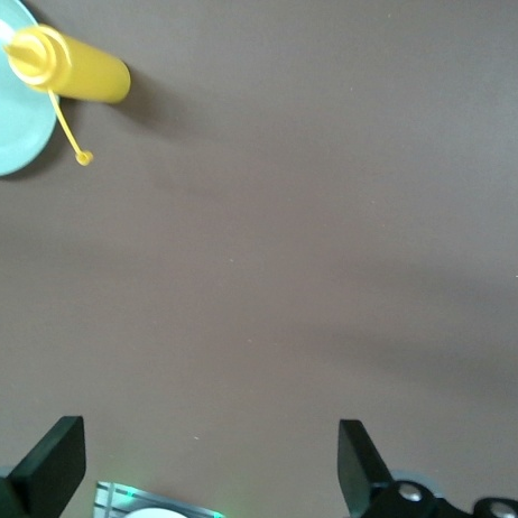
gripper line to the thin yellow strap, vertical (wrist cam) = 5.2 inches up
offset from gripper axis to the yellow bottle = 5.1 inches left; 7.7 inches up
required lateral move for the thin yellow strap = left
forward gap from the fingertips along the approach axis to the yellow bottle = 7.2 inches
